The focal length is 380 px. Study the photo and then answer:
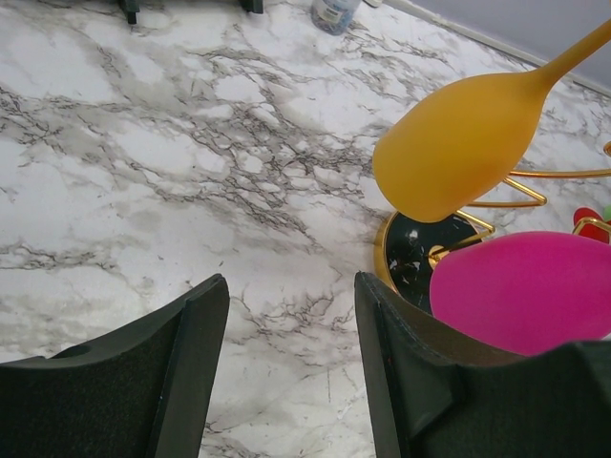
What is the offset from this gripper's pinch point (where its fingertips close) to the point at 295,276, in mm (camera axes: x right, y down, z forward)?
(-7, 25, 235)

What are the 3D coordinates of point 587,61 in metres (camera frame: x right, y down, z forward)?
(0.536, -0.332, 0.712)

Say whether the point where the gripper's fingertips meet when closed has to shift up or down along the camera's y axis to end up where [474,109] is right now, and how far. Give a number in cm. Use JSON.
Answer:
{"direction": "up", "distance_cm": 9.1}

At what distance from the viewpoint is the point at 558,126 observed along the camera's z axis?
0.646 m

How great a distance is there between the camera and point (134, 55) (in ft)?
1.315

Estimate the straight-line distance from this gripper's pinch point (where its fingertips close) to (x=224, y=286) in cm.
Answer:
2.6

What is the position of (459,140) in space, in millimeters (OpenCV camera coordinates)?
(90, -56, 223)

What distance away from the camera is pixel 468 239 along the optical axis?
451 mm

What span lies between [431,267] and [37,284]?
14.97 inches

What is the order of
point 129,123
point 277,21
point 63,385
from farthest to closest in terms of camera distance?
point 277,21, point 129,123, point 63,385

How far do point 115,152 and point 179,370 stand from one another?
1.087 ft

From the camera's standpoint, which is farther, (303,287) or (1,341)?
(303,287)

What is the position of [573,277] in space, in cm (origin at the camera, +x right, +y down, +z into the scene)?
(13.6, 2.2, 19.0)

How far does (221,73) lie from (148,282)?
10.00 inches

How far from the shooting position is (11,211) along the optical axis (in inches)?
12.33

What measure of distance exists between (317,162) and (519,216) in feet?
1.029

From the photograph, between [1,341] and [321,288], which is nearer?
[1,341]

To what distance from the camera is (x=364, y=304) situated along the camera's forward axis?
0.128 m

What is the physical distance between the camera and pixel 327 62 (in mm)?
499

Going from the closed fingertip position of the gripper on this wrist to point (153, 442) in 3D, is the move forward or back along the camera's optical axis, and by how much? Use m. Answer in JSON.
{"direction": "back", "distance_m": 0.073}

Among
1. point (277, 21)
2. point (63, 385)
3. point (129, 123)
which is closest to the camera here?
point (63, 385)

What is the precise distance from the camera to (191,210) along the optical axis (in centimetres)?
36.8

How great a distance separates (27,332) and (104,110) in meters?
0.217

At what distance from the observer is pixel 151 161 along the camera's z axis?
0.370 m

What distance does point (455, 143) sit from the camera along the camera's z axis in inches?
8.84

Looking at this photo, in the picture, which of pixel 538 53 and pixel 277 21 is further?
pixel 538 53

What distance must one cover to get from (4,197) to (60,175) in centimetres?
4.6
